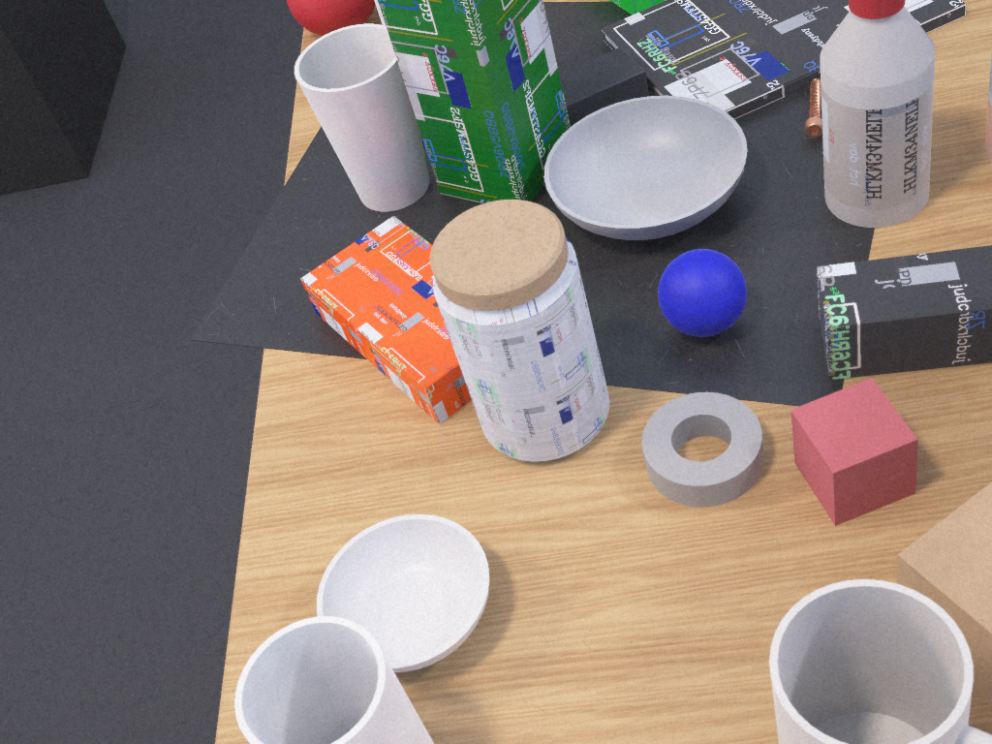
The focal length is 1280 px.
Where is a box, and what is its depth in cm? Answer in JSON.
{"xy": [392, 314], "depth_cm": 77.4}
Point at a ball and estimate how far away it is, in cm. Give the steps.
Pixel: (702, 293)
Endpoints: (658, 293), (746, 293)
Apparent size = 746 − 658 = 88 px
Actual size ≈ 5.0 cm
Depth = focal length × actual size ÷ apparent size = 1280 × 5.0 ÷ 88 = 72.7 cm
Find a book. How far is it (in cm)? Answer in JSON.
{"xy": [743, 46], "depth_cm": 91.6}
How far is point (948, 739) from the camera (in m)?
0.46
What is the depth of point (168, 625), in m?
1.81
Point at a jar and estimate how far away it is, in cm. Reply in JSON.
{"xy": [520, 328], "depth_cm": 63.2}
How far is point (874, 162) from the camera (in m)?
0.74
